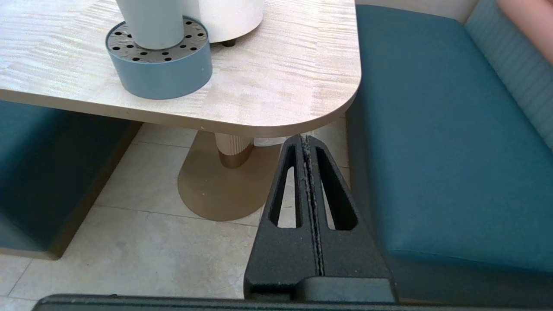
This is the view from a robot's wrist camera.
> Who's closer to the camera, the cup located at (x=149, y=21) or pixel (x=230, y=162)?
The cup located at (x=149, y=21).
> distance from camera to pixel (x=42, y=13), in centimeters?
44.1 cm.
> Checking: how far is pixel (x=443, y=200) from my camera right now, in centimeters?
61.3 cm.
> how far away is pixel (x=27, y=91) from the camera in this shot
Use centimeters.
32.7 cm.
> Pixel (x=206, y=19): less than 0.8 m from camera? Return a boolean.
True
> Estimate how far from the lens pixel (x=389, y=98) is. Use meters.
0.830 m.
